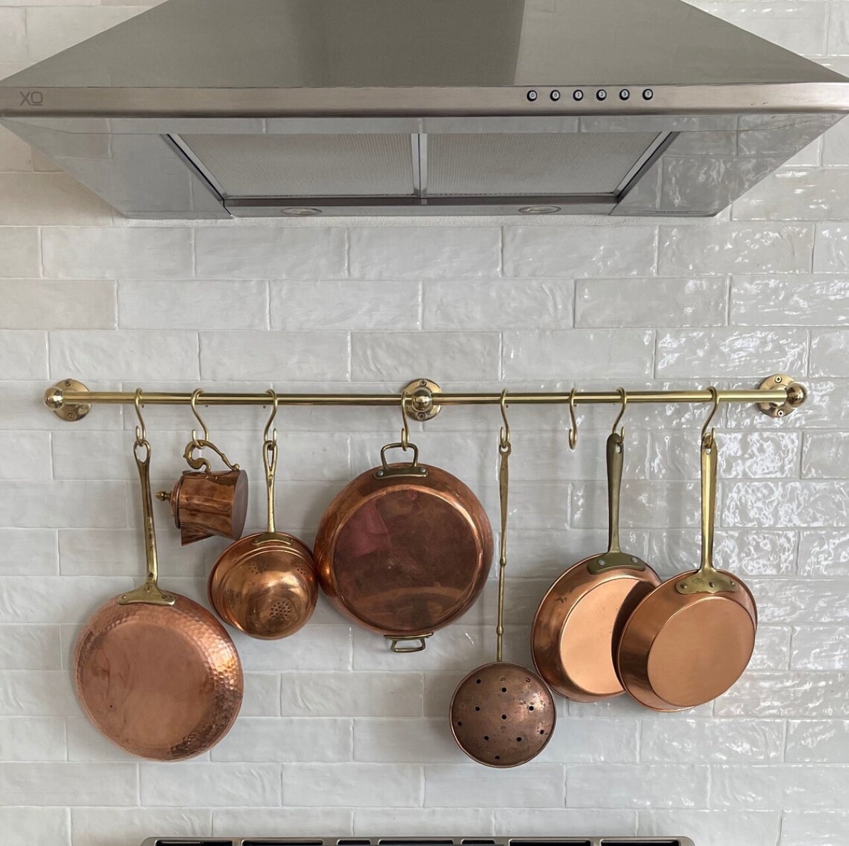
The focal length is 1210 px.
How far away from the viewer does the spot at <246, 707> sit? No need to be exact. Tell me briefly.

It's roughly 166 centimeters from the lens.

i need the depth for the copper mug
No need to be exact. Tell me briefly.

153 centimeters, roughly.

Is the gap between the camera and the range hood mesh filter near <307, 165> smaller than 60 centimeters?

No

dist the copper mug near <209, 504> to the brass pot rack rail near <416, 399>? No need to be exact. Tell me briefly.

Roughly 29 centimeters in a straight line.

